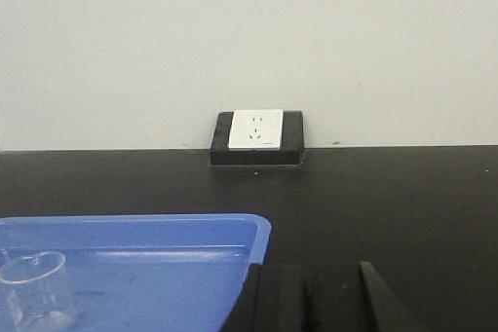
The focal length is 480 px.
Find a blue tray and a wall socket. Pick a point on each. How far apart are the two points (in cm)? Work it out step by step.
Blue tray: at (156, 279), depth: about 46.9 cm
Wall socket: at (255, 129), depth: about 80.2 cm
Gap in the image plane: about 18.7 cm
Depth gap = 80.2 - 46.9 = 33.3 cm
Distance = sqrt(gap in the image plane^2 + depth gap^2) = sqrt(18.7^2 + 33.3^2) = 38.2 cm
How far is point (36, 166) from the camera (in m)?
0.81
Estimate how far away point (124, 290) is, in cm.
45.5
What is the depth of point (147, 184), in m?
0.71
